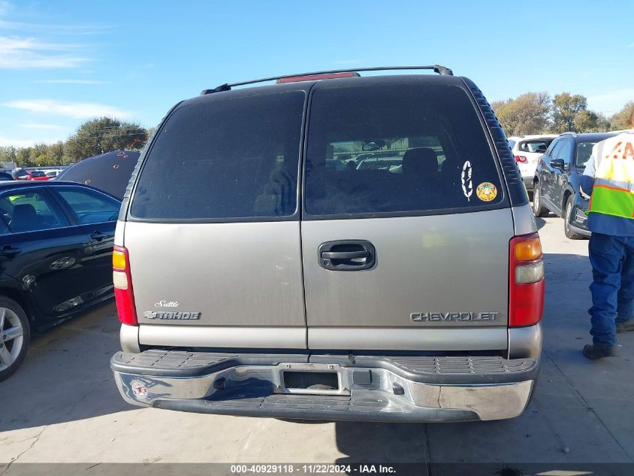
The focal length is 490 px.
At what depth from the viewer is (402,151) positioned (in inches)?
103

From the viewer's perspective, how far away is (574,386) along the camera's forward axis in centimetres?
364

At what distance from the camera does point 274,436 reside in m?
3.21

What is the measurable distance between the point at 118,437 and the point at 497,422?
2.53m

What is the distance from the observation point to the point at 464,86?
256 centimetres

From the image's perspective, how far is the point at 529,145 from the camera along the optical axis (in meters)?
13.7

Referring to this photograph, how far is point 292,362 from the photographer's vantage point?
2428mm

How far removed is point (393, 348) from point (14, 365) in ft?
11.8

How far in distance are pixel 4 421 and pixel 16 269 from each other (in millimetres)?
1321

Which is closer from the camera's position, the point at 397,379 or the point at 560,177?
the point at 397,379

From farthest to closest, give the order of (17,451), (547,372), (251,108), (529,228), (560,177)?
1. (560,177)
2. (547,372)
3. (17,451)
4. (251,108)
5. (529,228)

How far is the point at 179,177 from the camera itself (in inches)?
105

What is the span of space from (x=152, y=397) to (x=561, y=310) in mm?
4286

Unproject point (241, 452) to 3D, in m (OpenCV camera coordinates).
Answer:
(-0.47, 1.32, 3.05)

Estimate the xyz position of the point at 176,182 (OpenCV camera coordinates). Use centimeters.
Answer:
(-76, -30, 267)

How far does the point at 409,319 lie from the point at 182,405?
120 cm

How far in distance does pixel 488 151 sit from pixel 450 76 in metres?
0.53

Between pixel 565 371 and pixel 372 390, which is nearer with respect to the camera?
pixel 372 390

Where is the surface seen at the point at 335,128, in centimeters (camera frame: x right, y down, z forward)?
(10, -57, 258)

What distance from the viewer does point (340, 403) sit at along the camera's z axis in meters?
2.34

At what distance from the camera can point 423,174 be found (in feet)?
8.00

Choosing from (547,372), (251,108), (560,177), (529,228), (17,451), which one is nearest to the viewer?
(529,228)

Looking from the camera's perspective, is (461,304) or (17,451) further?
(17,451)
